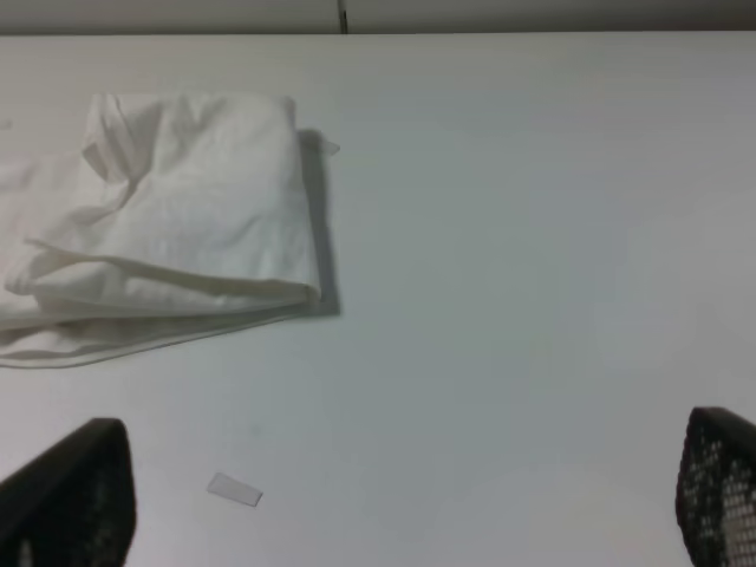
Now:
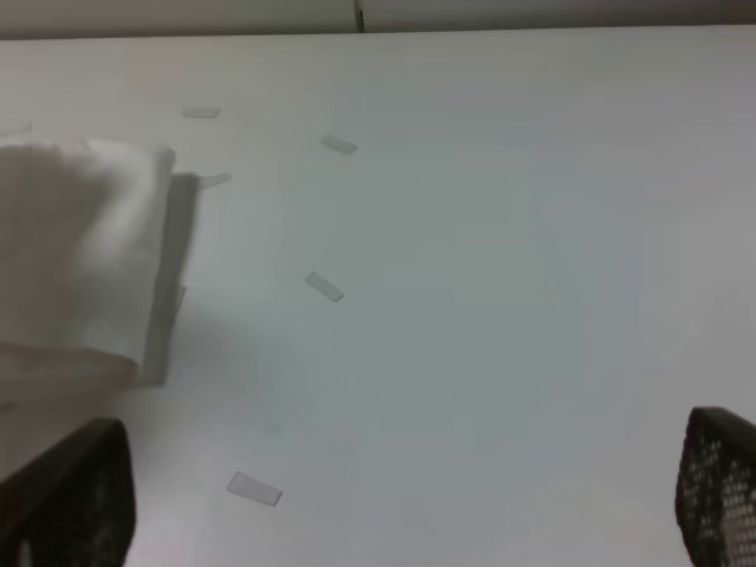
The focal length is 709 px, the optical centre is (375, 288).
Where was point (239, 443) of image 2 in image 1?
[219, 443]
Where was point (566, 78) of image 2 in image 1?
[550, 81]
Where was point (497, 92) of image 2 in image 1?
[482, 94]
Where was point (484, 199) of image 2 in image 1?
[468, 200]
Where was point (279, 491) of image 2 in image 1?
[259, 492]
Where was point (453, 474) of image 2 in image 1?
[434, 475]
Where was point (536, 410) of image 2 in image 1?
[518, 411]
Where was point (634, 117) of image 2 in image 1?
[618, 121]
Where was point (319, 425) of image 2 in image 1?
[301, 426]
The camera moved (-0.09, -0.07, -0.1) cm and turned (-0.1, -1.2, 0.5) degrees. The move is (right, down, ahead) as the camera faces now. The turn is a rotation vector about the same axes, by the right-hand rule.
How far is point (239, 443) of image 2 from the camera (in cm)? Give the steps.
Match in image 1: (219, 443)
Lens distortion: small
With the camera's turn undone = (219, 443) rotated by (0.1, 1.2, -0.5) degrees = (236, 442)
Parallax in x = 236 - 239 = -3 px, too small to triangulate
Depth ≈ 38.8 cm
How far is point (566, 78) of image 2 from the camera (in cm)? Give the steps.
Match in image 1: (550, 81)
Lens distortion: small
With the camera's turn undone = (550, 81) rotated by (0.1, 1.2, -0.5) degrees = (564, 77)
Parallax in x = 564 - 566 = -2 px, too small to triangulate
Depth ≈ 58.5 cm
